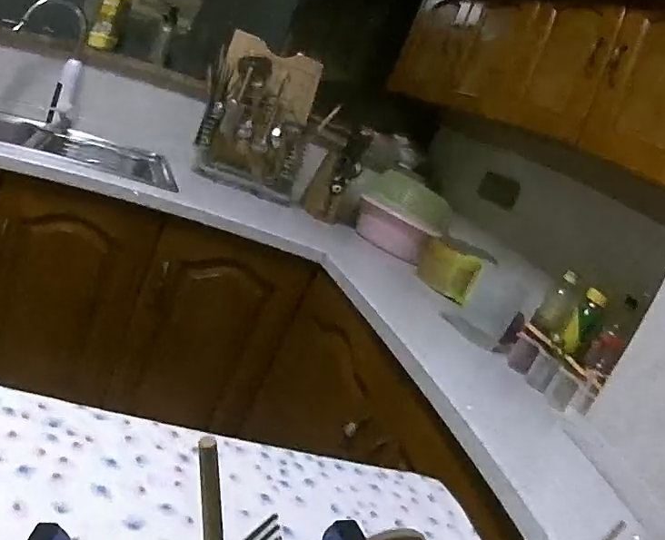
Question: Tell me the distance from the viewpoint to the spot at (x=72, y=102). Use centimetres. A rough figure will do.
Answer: 136 cm

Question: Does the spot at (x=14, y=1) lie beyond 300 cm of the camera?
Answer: no

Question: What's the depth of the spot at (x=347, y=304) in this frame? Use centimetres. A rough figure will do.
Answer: 113 cm

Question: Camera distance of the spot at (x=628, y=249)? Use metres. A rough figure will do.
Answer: 1.20 m

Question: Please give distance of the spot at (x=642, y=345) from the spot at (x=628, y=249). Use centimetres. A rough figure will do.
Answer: 42 cm

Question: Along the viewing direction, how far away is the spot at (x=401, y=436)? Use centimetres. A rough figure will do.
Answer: 84 cm

